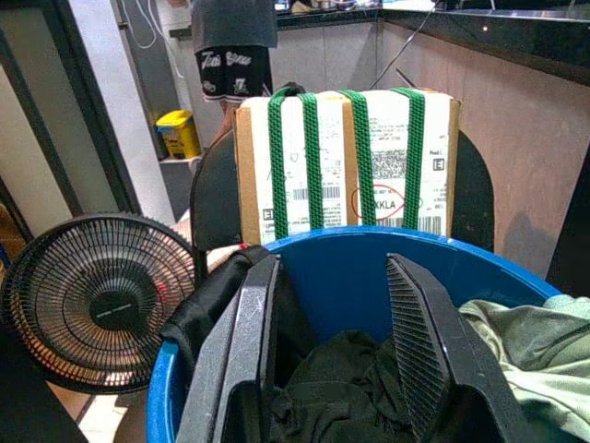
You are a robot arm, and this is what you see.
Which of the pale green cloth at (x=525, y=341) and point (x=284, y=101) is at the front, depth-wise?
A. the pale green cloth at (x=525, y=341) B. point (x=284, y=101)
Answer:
A
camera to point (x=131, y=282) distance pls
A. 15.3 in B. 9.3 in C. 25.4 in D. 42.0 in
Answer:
C
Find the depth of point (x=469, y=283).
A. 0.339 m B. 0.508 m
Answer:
A
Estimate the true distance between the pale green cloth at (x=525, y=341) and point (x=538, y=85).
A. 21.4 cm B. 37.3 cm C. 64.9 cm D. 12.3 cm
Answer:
B
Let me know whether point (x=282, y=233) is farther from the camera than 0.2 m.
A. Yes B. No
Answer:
A
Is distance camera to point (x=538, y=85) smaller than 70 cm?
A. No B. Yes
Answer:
B
